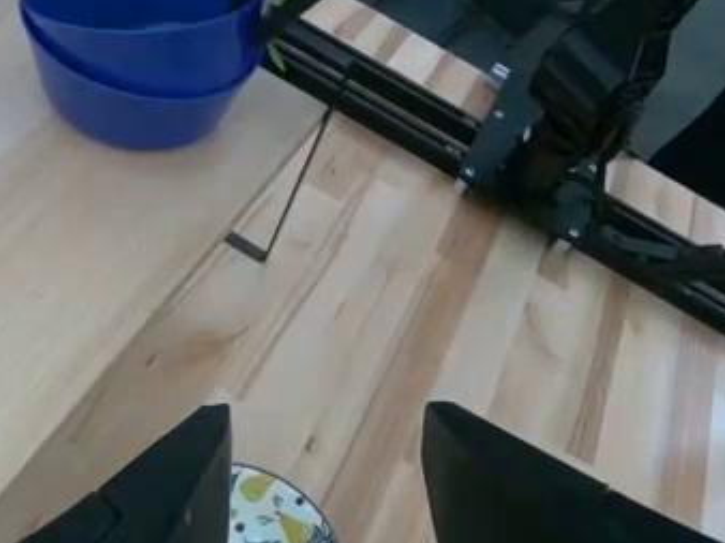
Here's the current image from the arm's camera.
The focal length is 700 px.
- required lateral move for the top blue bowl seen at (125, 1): Left
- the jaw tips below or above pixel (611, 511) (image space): Above
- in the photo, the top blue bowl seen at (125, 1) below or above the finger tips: Above
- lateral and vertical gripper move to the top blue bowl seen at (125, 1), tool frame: Left: 3.5 in, up: 3.5 in
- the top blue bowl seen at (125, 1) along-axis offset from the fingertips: 12.0 in
